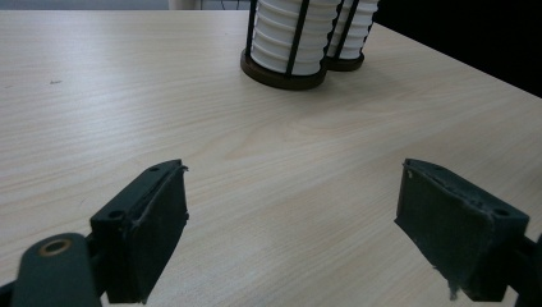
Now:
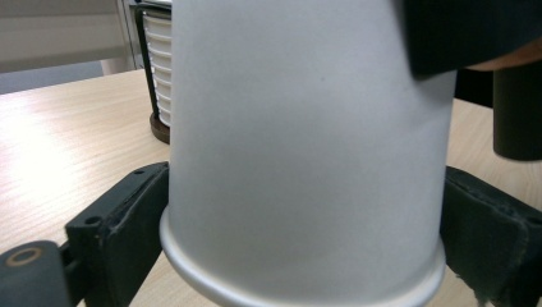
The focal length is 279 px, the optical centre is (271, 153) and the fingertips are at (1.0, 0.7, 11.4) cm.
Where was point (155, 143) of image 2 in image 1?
[241, 78]
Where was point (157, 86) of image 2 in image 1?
[258, 23]
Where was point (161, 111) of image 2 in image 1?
[254, 49]
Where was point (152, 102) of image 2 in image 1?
[247, 39]
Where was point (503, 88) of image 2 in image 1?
out of view
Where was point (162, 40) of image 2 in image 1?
out of view
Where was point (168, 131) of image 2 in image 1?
[256, 68]
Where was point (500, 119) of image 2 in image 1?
out of view
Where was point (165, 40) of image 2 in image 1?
out of view
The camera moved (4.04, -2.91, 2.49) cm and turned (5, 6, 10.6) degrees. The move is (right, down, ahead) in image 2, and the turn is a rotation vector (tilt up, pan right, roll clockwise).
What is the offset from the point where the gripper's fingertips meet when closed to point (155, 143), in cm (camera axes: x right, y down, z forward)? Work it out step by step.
Same point in image 1: (241, 78)
Lens distortion: small
With the camera's turn undone = (241, 78) rotated by (-5, -6, -10.6) degrees = (201, 112)
Shift in x = 201 − 155 = 46 px
Pixels from centre = 201 − 271 = -70 px
Depth = (focal length × move right − pixels from centre × move ahead) / shift = (279 × 4.04 − (-70) × 2.49) / 46 = (1127.16 − (-174.3)) / 46 = 1301.46 / 46 = 28.3 cm
Right of the camera = (x − centre x) × depth / focal length = (155 − 271) × 28.3 / 279 = -11.8 cm
Down from the camera = (y − centre y) × depth / focal length = (143 − 153) × 28.3 / 279 = -1.0 cm
From the fingertips = (right, down, depth) − fingertips = (-11.8, -1.0, 28.3) − (1.0, 0.7, 11.4) = (-12.8, -1.7, 16.9) cm
Between the fingers? no
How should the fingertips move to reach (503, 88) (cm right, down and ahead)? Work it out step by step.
Same point in image 1: out of view, so can't triangulate
Estimated depth ≈ 13.4 cm
Right of the camera ≈ 11.3 cm
Down from the camera ≈ -3.2 cm
From the fingertips = (right, down, depth) − fingertips = (11.3, -3.2, 13.4) − (1.0, 0.7, 11.4) = (10.3, -3.9, 2.0) cm
Between the fingers? no
